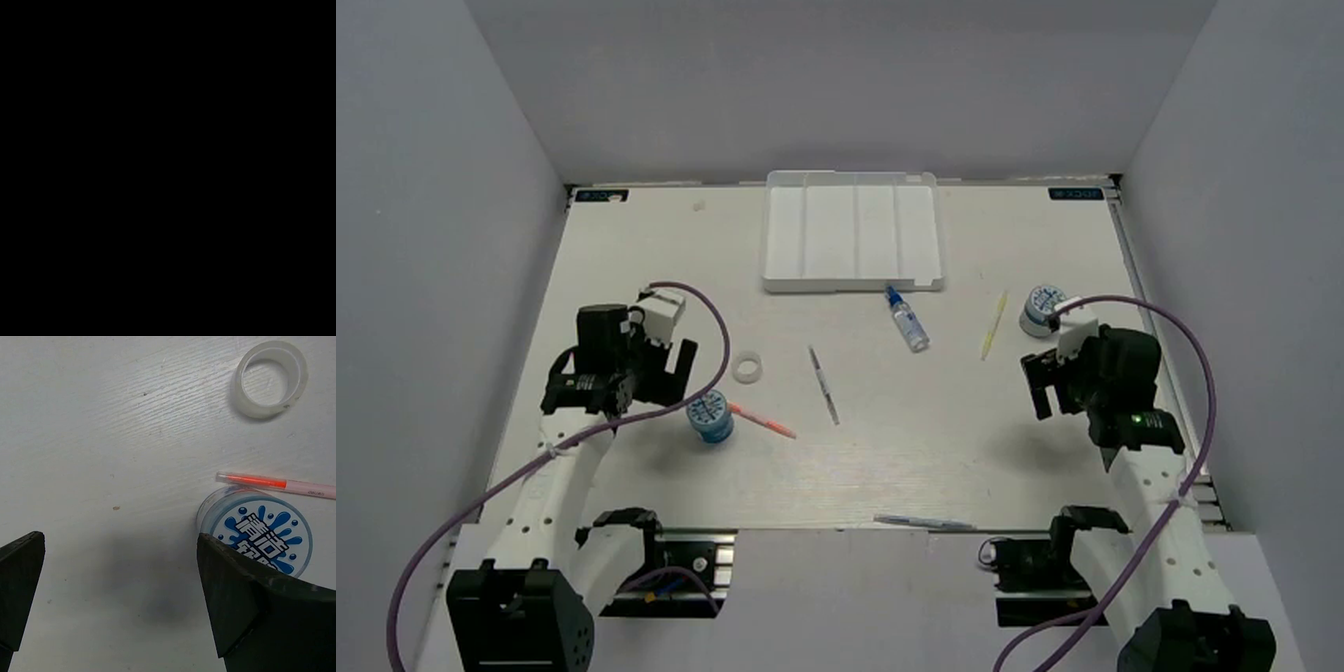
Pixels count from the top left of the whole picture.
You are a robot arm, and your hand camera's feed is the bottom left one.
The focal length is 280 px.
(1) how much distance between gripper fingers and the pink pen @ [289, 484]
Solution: 157 mm.
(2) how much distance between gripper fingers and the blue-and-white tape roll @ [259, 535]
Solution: 88 mm.
